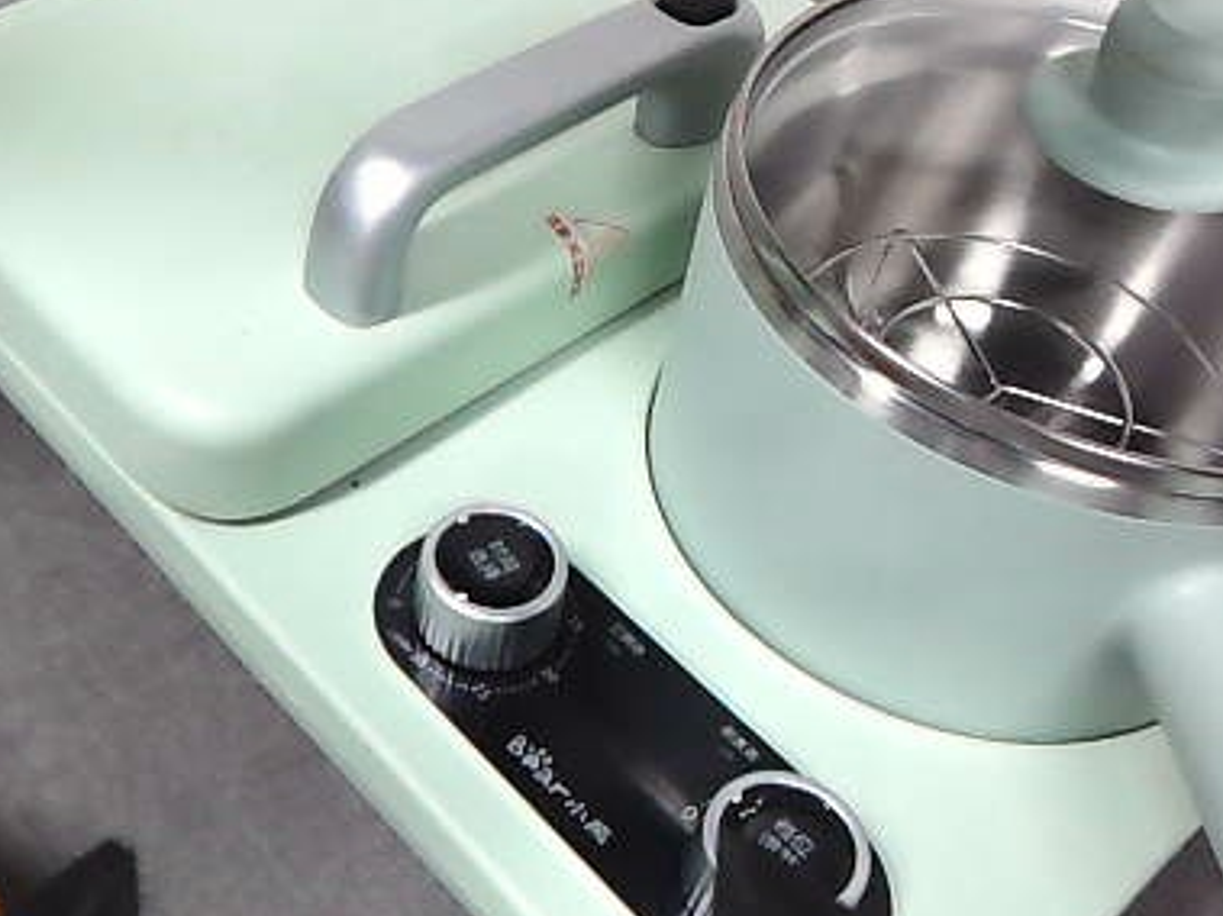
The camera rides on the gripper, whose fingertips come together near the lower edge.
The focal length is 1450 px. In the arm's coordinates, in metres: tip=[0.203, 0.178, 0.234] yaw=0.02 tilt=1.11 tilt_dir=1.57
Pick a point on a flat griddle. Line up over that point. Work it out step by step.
Flat griddle: pixel (266, 220)
Going straight down, the gripper lands: below the image
Offset right in the image ~ -0.036 m
Offset up in the image ~ 0.242 m
Image right, in the arm's axes = (cos(yaw), sin(yaw)) = (cos(0.02), sin(0.02)) = (1.000, 0.020)
Image up, in the arm's axes = (-sin(yaw), cos(yaw)) = (-0.020, 1.000)
Move = offset right * image right + offset up * image up = -0.036 * (1.000, 0.020) + 0.242 * (-0.020, 1.000) = (-0.041, 0.241) m
Goal = tip + move = (0.203, 0.178) + (-0.041, 0.241) = (0.162, 0.419) m
Length of the move = sqrt((-0.041)**2 + 0.241**2) = 0.244 m
Lined up already (within 0.02 m)? 0.244 >= 0.02, so no
